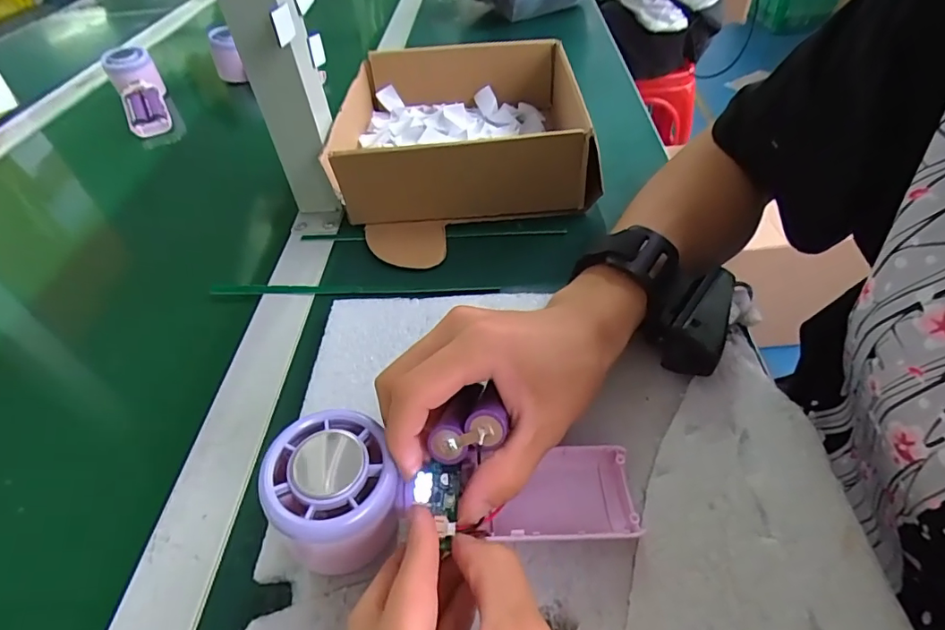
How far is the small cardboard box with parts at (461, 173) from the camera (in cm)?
48.0
